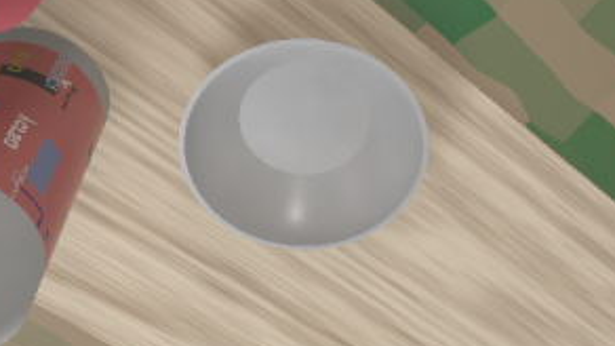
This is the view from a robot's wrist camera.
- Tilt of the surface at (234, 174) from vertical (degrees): 43
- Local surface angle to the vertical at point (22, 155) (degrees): 0
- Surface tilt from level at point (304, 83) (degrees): 0
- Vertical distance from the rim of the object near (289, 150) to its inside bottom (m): 0.028
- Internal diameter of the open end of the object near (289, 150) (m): 0.107
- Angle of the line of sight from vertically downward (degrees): 34
